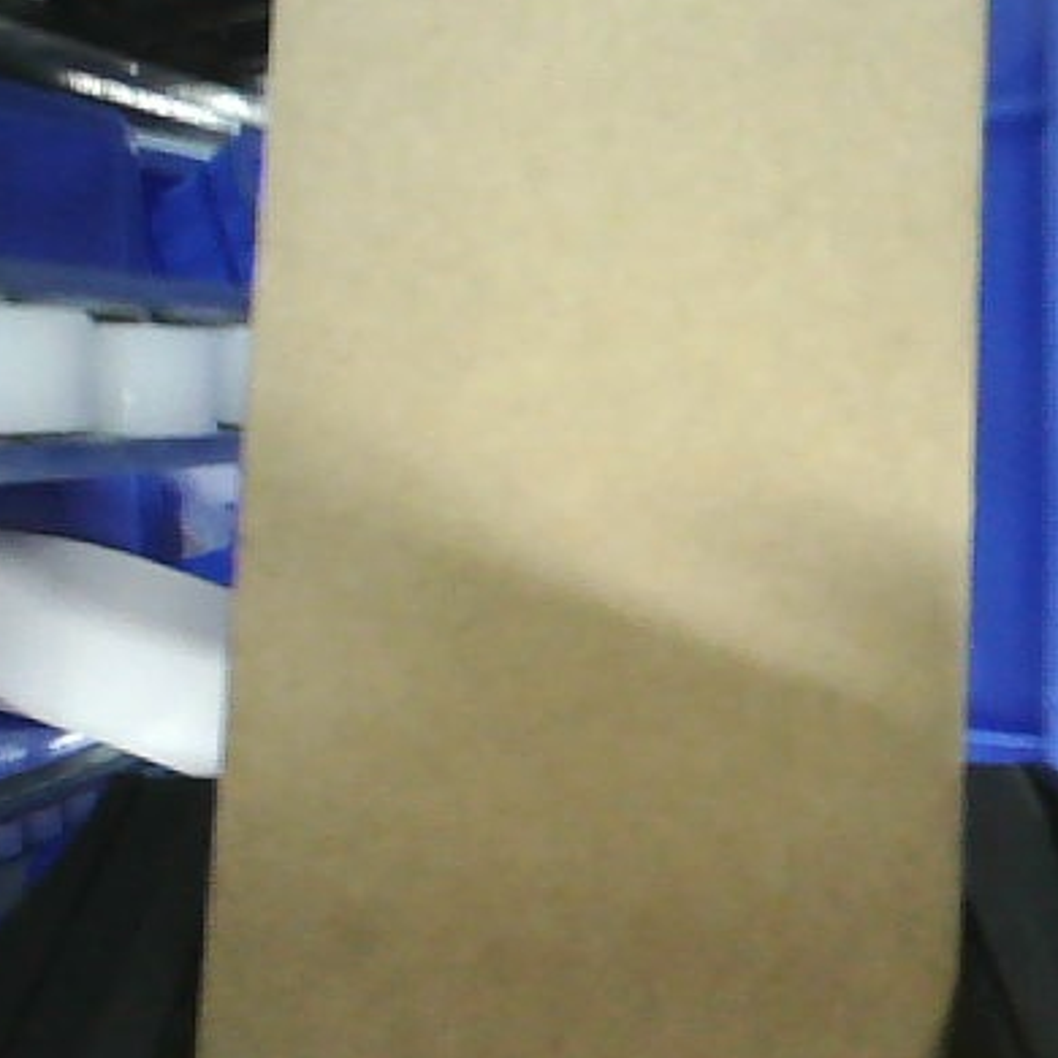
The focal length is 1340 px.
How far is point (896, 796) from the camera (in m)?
0.09
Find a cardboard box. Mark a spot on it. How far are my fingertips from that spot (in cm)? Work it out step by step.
Where the fingertips would meet: at (563, 830), depth ≈ 12.0 cm
Cardboard box: at (606, 571), depth ≈ 9.2 cm
Forward = object depth − fingertip depth = 9.2 − 12.0 = -2.8 cm
Right of the fingertips ≈ 0.3 cm
Down from the fingertips ≈ -2.5 cm
Distance = √(forward² + right² + down²) = √((-2.8)² + 0.3² + (-2.5)²) = 3.8 cm
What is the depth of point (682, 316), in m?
0.09
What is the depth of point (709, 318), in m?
0.09
